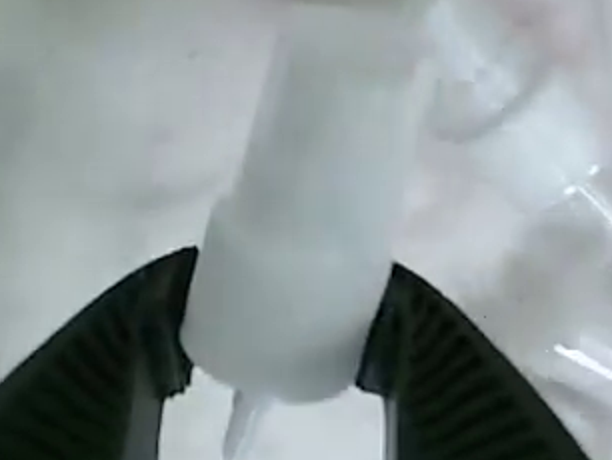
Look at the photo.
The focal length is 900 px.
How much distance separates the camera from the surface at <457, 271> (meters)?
0.173
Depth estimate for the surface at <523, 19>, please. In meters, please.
0.157
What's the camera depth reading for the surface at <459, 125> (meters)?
0.159
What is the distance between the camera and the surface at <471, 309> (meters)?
0.176
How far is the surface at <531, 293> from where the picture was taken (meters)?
0.174
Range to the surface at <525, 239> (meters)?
0.171
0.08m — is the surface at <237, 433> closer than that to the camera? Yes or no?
no
